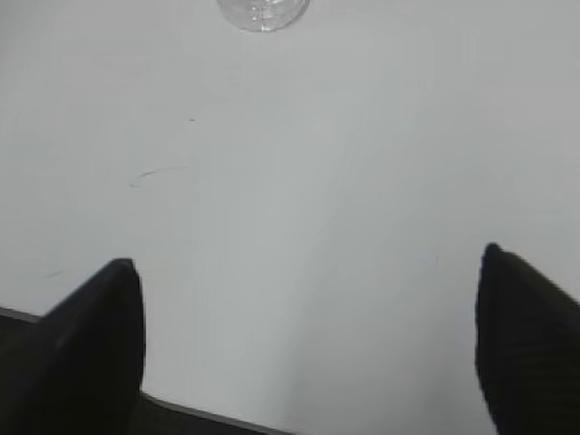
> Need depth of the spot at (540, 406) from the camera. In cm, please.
Close to 9.4 cm.
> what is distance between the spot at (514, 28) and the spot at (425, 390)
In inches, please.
11.0 in
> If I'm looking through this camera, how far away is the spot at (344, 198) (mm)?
Close to 397 mm.
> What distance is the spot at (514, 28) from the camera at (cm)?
Close to 46.8 cm.
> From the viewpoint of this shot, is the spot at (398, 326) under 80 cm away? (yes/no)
Yes
